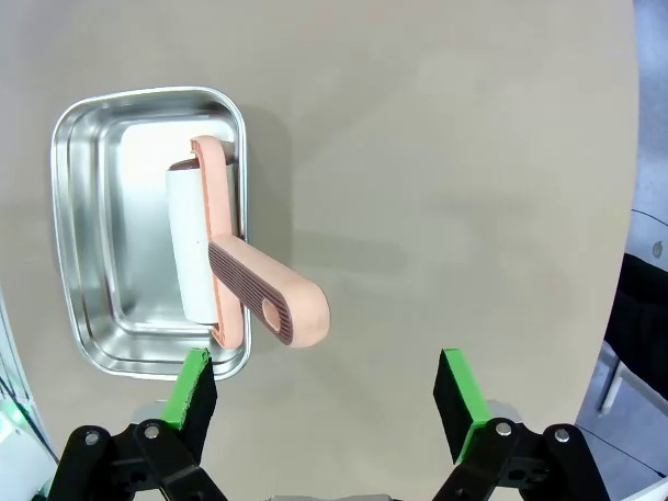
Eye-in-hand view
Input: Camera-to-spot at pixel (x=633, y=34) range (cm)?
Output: 26.8 cm
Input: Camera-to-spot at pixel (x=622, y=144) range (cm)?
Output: 29.6 cm
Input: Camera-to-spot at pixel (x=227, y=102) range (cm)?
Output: 20.6 cm
